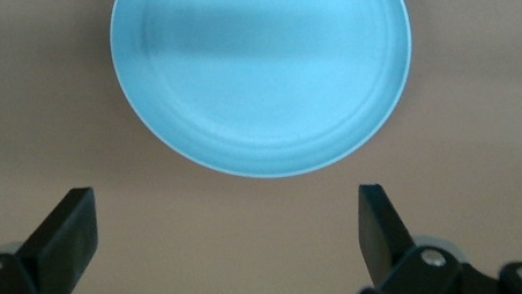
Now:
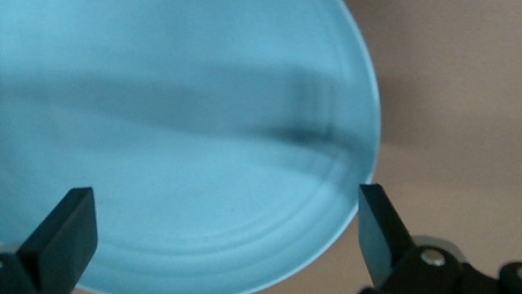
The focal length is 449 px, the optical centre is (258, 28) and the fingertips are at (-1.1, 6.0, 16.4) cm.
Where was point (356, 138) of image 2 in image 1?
[397, 51]
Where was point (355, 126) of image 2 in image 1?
[395, 44]
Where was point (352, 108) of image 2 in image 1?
[393, 37]
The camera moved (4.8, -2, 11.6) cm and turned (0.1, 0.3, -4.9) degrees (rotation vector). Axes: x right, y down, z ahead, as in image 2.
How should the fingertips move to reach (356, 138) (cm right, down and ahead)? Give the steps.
Match in image 1: (397, 51)
Lens distortion: small
Corrected for the turn = (397, 51) rotated by (-0.1, -0.3, 4.9) degrees = (392, 63)
Disparity in y = 63 − 138 = -75 px
Pixels from centre = 63 − 28 = 35 px
Depth = (focal length × move down − pixels from centre × move ahead) ÷ disparity = (449 × (-2) − 35 × 11.6) ÷ (-75) = (-898 − 406) ÷ (-75) = -1304 ÷ (-75) = 17.4 cm
Right of the camera = (x − centre x) × depth ÷ focal length = (356 − 258) × 17.4 ÷ 449 = 3.8 cm
Down from the camera = (y − centre y) × depth ÷ focal length = (138 − 28) × 17.4 ÷ 449 = 4.3 cm
Offset = (right, down, depth) − fingertips = (3.8, 4.3, 17.4) − (-1.1, 6.0, 16.4) = (4.9, -1.7, 1.0) cm
Between the fingers? maybe
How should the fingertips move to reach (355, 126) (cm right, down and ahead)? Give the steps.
Match in image 1: (395, 44)
Lens distortion: small
Corrected for the turn = (395, 44) rotated by (-0.1, -0.3, 4.9) degrees = (391, 56)
Disparity in y = 56 − 126 = -70 px
Pixels from centre = 56 − 28 = 28 px
Depth = (focal length × move down − pixels from centre × move ahead) ÷ disparity = (449 × (-2) − 28 × 11.6) ÷ (-70) = (-898 − 324.8) ÷ (-70) = -1222.8 ÷ (-70) = 17.5 cm
Right of the camera = (x − centre x) × depth ÷ focal length = (355 − 258) × 17.5 ÷ 449 = 3.8 cm
Down from the camera = (y − centre y) × depth ÷ focal length = (126 − 28) × 17.5 ÷ 449 = 3.8 cm
Offset = (right, down, depth) − fingertips = (3.8, 3.8, 17.5) − (-1.1, 6.0, 16.4) = (4.9, -2.2, 1.1) cm
Between the fingers? no
